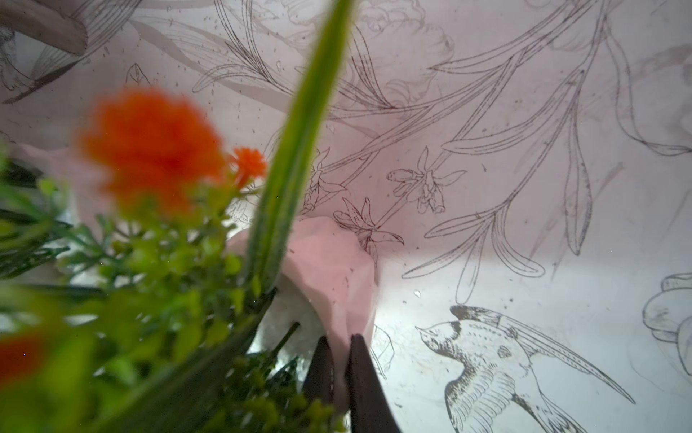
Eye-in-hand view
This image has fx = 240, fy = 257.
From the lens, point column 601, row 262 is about 0.139 meters away.
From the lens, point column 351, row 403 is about 0.071 meters away.
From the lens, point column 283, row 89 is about 0.169 meters away.
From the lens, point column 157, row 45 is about 0.186 meters away.
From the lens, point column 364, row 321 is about 0.109 meters away.
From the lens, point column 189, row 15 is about 0.179 meters away.
